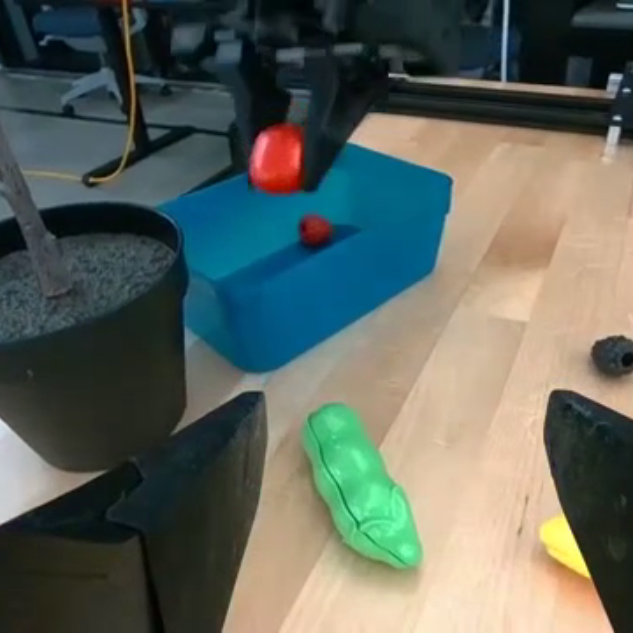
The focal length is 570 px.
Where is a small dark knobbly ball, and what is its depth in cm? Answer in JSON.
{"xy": [618, 357], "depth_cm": 30.8}
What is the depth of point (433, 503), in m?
0.26
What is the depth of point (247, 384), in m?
0.33
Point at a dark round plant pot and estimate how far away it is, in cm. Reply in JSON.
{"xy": [83, 385], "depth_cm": 23.8}
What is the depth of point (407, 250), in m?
0.37
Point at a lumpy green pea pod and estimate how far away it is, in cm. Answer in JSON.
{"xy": [371, 516], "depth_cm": 22.7}
